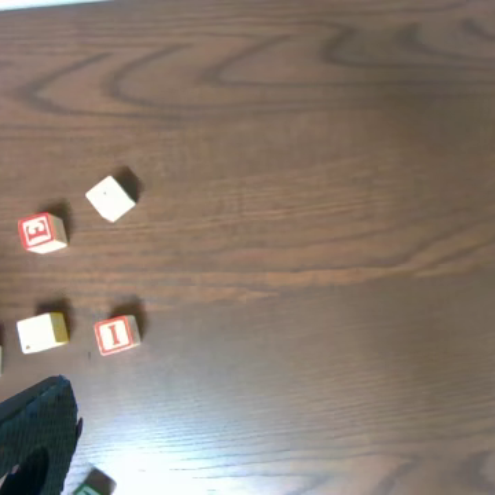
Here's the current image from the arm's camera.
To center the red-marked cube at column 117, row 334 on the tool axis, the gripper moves 0.159 meters left and 0.177 meters down.
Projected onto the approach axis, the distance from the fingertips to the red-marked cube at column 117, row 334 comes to 0.271 meters.
